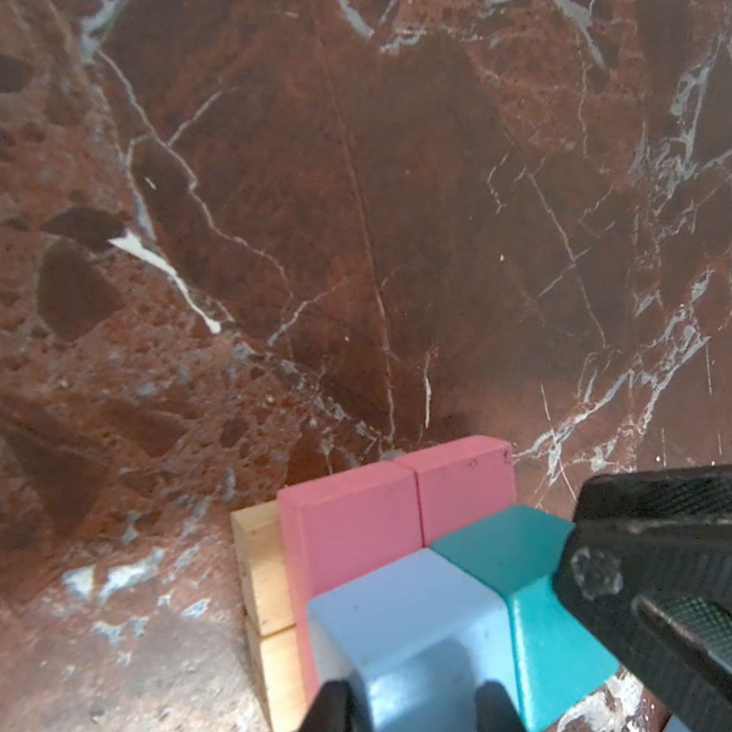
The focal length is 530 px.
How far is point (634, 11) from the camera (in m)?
0.185
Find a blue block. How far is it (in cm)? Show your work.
Pixel: (411, 627)
Edges: (356, 712), (511, 645)
Apparent size = √((511 − 356)² + (712 − 645)²) = 169 px
Physical size ≈ 3.0 cm
Distance = focal length × physical size / apparent size = 530 × 3.0 / 169 = 9.4 cm
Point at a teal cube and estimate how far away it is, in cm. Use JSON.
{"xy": [506, 548], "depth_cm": 11.7}
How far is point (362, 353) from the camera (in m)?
0.144
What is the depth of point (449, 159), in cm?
15.2
